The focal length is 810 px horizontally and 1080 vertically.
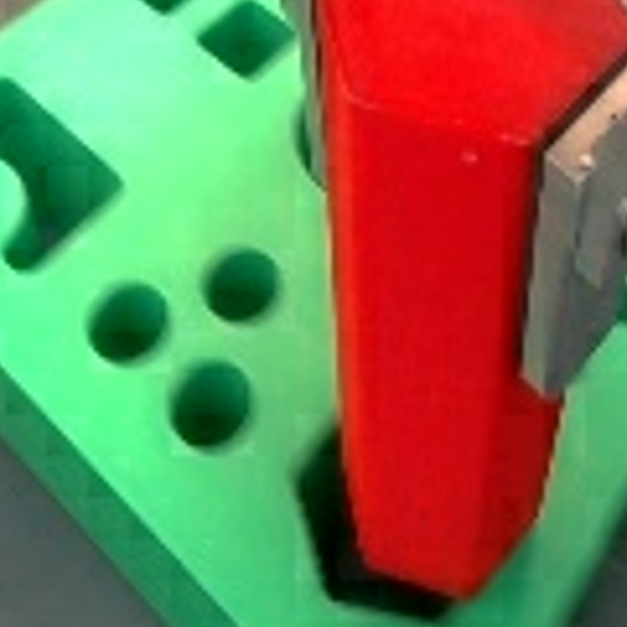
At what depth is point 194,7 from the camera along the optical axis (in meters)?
0.293

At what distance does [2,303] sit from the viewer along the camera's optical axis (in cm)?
22.7

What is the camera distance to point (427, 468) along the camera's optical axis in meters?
0.146

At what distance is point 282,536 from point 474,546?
5.4 cm

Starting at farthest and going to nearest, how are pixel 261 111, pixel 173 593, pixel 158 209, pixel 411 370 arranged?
pixel 261 111
pixel 158 209
pixel 173 593
pixel 411 370

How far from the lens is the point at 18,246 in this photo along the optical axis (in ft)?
0.806

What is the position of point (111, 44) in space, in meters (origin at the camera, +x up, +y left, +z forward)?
(0.066, 0.066, 0.283)

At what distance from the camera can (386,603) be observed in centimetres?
18.4

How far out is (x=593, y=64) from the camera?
11.6 cm

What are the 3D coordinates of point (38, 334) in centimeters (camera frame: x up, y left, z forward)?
(-0.5, 7.1, 22.2)

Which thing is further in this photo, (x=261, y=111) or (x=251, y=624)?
(x=261, y=111)

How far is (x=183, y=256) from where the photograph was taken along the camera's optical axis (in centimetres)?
23.5

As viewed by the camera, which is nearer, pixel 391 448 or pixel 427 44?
pixel 427 44

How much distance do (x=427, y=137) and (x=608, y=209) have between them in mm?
26

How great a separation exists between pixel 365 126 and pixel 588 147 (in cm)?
3.1

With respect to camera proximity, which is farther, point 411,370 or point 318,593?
point 318,593

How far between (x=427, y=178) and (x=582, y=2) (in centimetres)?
3.5

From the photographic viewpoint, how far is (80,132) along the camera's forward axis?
0.261 m

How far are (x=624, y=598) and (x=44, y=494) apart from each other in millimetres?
178

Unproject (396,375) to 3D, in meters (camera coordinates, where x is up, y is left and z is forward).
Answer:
(-0.008, -0.014, 0.137)

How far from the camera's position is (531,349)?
4.95 inches

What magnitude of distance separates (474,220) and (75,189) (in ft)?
0.626

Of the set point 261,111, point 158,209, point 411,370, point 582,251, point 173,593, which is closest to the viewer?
point 582,251
